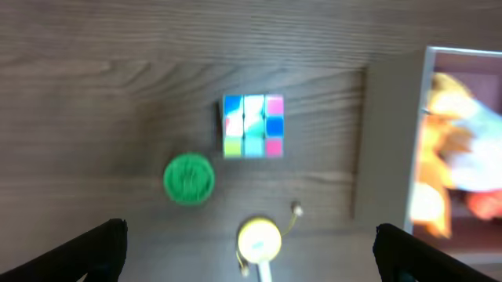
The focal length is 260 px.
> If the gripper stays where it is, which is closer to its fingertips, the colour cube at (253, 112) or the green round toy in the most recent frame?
the colour cube
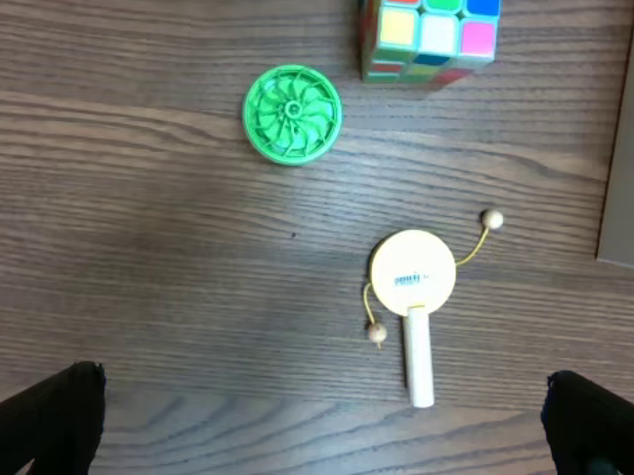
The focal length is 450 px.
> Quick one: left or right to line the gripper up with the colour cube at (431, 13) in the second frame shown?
right
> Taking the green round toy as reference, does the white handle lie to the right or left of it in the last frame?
right
